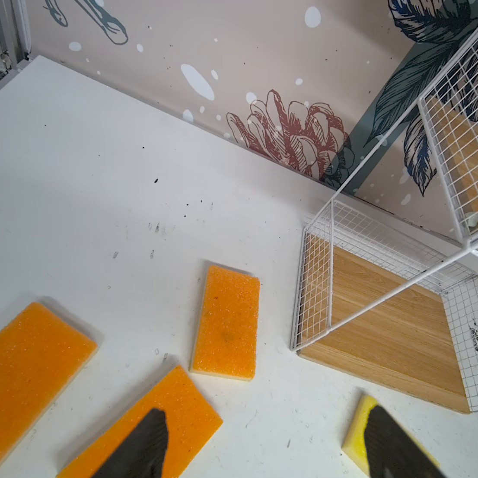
> Suppose the image is cut down the middle and the two halves trade places. Would the yellow foam sponge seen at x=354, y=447 then sit in the left-hand half?
Yes.
> From which side should air be blown at the yellow foam sponge to move it away from the photo's middle, right or left?
Left.
